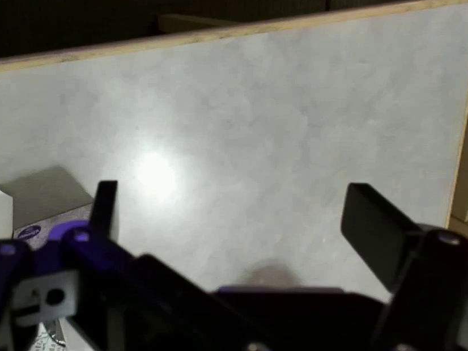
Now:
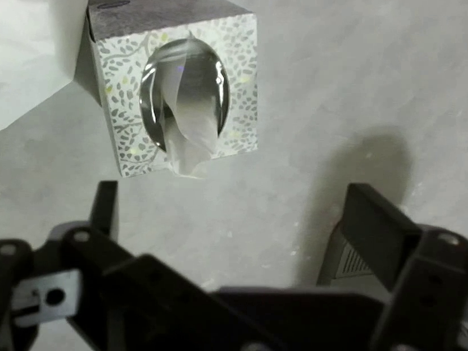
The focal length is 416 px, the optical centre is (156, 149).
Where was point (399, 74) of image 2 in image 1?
[265, 224]
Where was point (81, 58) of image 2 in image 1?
hidden
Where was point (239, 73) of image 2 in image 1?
hidden
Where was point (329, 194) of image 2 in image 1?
hidden
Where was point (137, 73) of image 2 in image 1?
hidden
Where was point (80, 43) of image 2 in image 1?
hidden
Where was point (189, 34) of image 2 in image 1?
hidden
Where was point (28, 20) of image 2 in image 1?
out of view
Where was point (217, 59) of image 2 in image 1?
hidden
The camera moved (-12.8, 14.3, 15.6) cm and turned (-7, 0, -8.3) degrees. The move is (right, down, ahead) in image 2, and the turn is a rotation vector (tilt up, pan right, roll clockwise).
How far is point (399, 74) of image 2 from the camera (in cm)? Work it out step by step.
In image 1: (265, 224)
Lens distortion: small
Corrected for the turn = (265, 224) rotated by (7, 0, 8.3) degrees = (255, 187)
Shift in x = 255 - 399 = -144 px
Pixels from centre = 255 - 156 = 99 px
Depth = (focal length · move right - pixels from centre · move ahead) / shift = (416 · (-12.8) - 99 · 15.6) / (-144) = (-5324.8 - 1544.4) / (-144) = -6869.2 / (-144) = 47.7 cm
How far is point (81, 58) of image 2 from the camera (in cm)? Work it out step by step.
In image 1: hidden, so can't triangulate
Depth ≈ 41.0 cm
